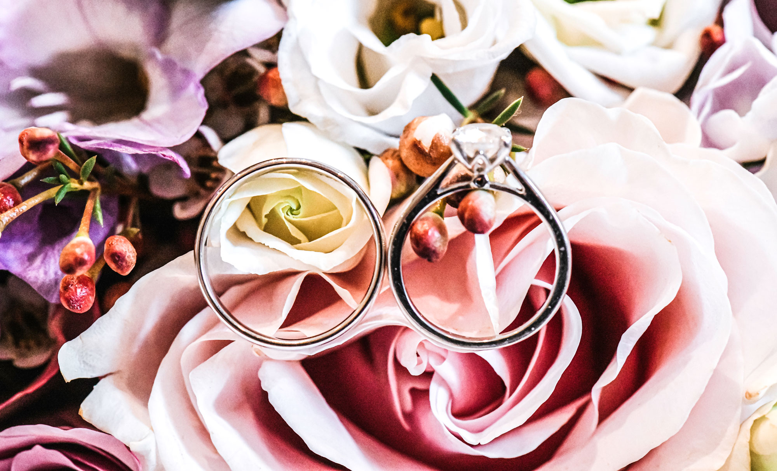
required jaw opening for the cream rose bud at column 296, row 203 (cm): 2.1
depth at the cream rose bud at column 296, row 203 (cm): 8.8
